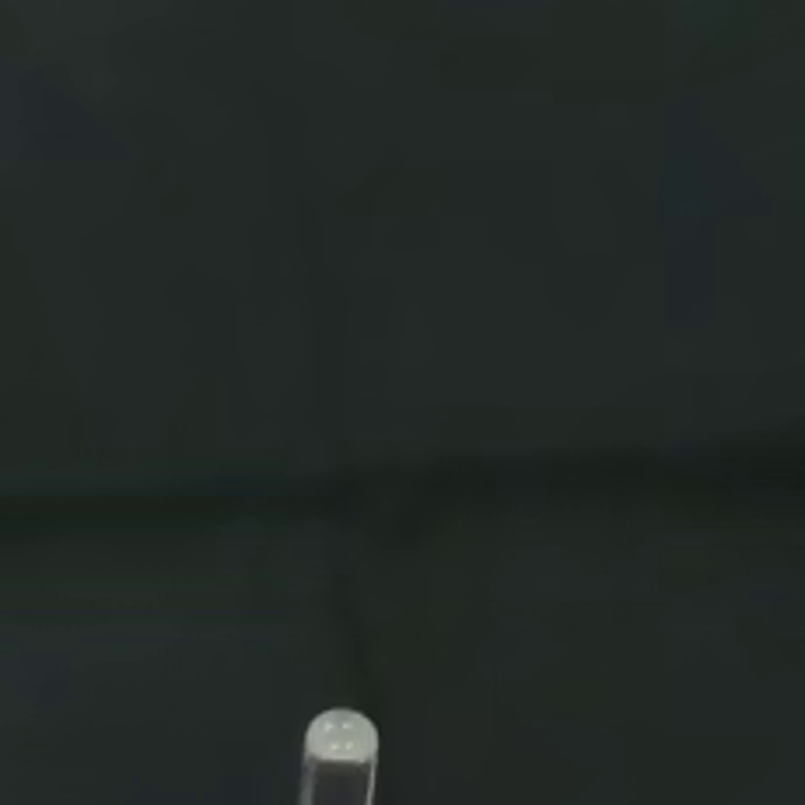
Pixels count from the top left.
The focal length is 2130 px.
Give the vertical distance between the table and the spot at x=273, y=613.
About 0.0 centimetres
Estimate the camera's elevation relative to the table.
About 42.7 centimetres
